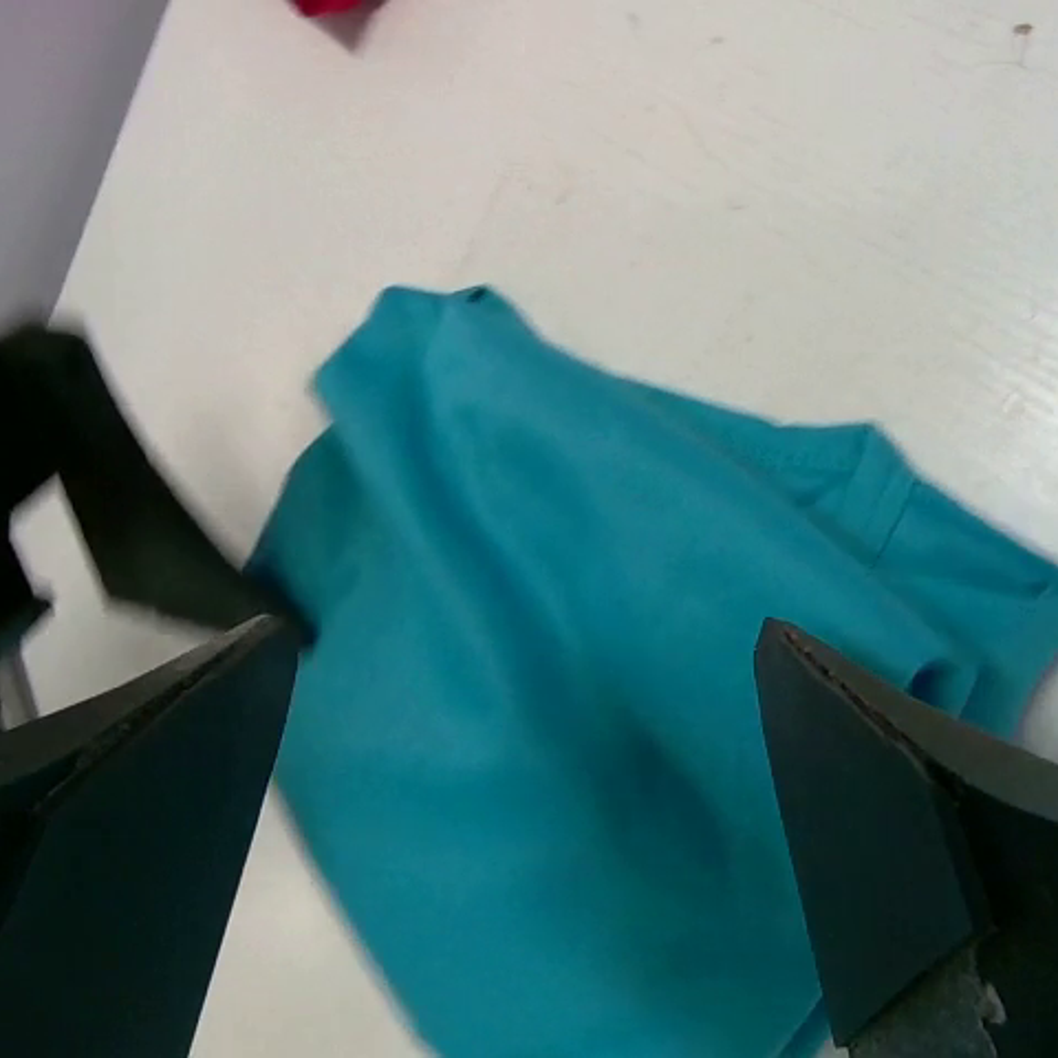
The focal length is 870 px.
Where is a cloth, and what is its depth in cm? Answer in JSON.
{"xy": [538, 552], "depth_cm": 23.3}
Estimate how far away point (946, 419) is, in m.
0.203
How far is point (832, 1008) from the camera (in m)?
0.111
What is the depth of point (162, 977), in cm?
10.1
